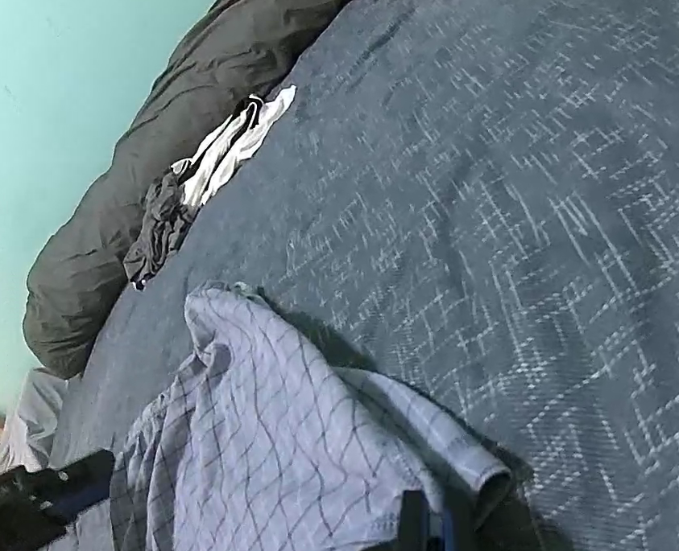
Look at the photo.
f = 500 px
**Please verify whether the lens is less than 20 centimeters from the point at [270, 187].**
no

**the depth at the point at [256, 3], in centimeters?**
68.8 centimeters

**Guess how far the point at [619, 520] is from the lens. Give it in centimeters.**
8.3 centimeters

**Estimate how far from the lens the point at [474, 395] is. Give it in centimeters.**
13.5 centimeters

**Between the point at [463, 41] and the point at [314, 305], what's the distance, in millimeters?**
187 millimeters

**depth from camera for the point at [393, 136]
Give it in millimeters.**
276 millimeters

